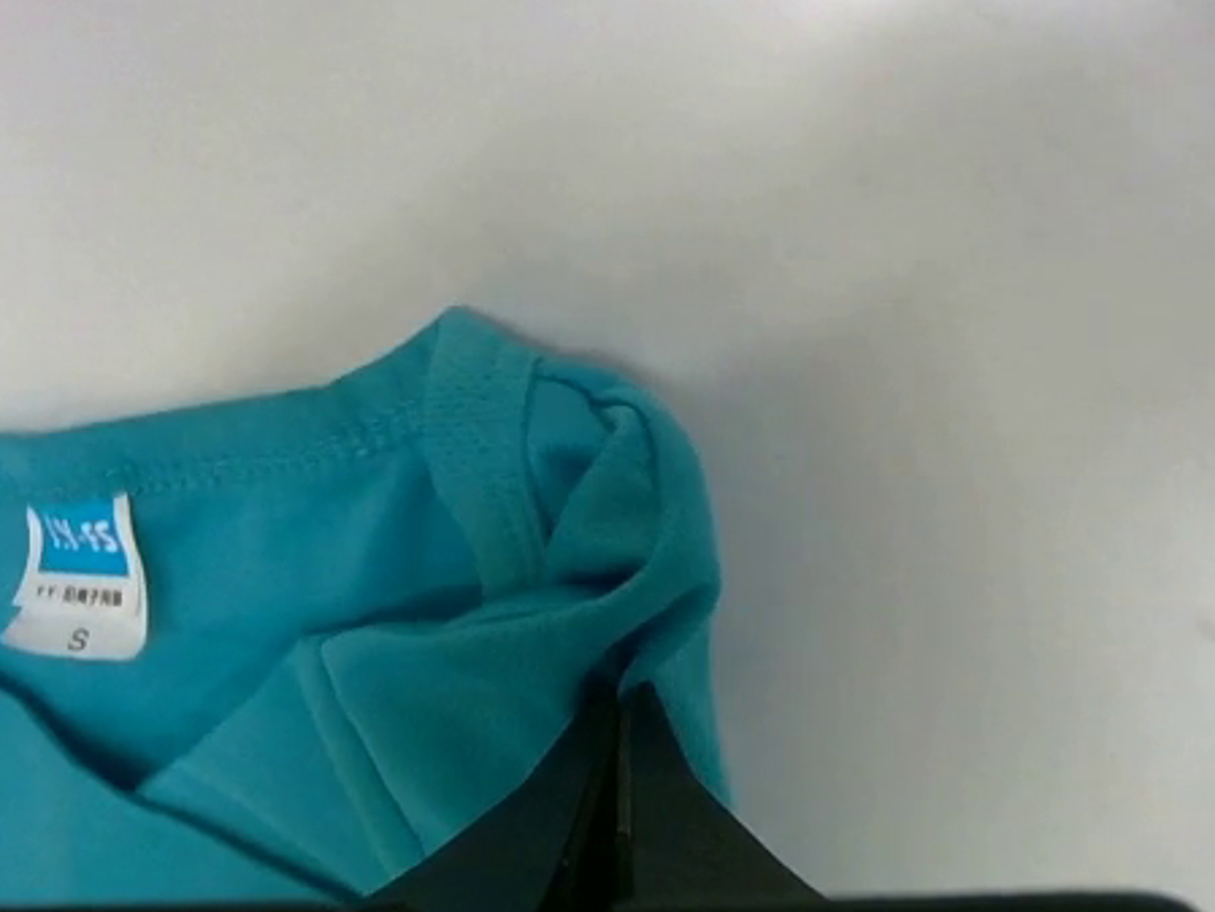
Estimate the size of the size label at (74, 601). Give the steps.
True size ≈ 2.7 cm
Edge pixels: (74, 504), (74, 656)
Size in the image = 656 - 504 = 152 px
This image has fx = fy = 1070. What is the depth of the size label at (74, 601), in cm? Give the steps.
Distance from the camera = focal length × true size / size in the image = 1070 × 2.7 / 152 = 19.0 cm
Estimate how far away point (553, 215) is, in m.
0.143
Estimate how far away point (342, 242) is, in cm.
15.1
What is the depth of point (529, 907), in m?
0.076
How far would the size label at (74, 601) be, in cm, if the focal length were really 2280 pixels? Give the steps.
Distance from the camera = focal length × true size / size in the image = 2280 × 2.7 / 152 = 40.5 cm
